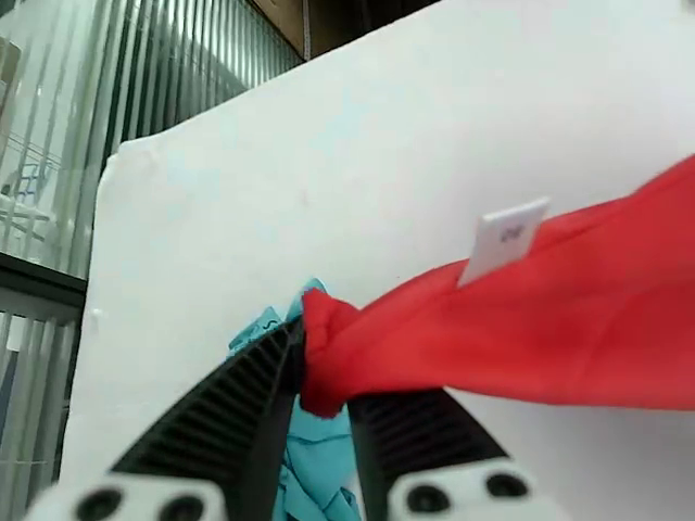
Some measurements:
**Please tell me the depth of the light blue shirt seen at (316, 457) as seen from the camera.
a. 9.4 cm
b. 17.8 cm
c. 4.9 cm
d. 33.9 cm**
d

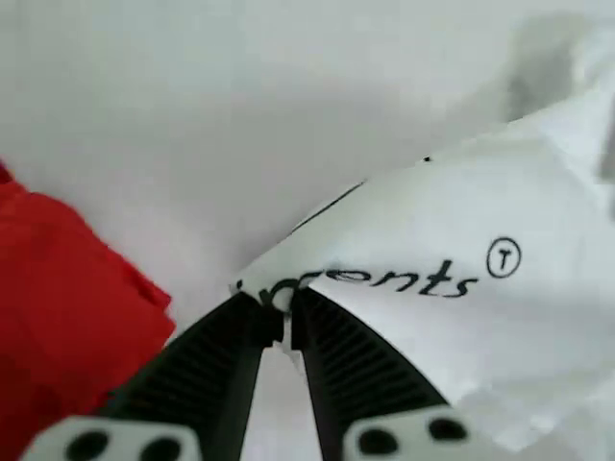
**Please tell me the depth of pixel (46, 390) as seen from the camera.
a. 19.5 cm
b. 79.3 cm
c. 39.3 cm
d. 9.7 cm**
a

